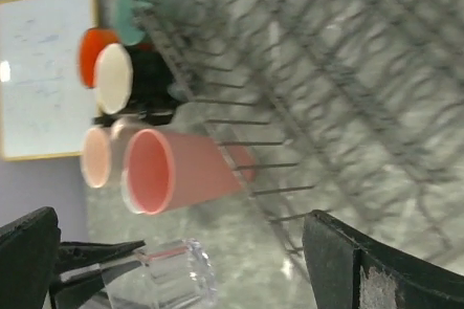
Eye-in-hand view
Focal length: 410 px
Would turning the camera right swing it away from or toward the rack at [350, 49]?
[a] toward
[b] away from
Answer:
a
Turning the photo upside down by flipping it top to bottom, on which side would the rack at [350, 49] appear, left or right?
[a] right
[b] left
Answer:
a
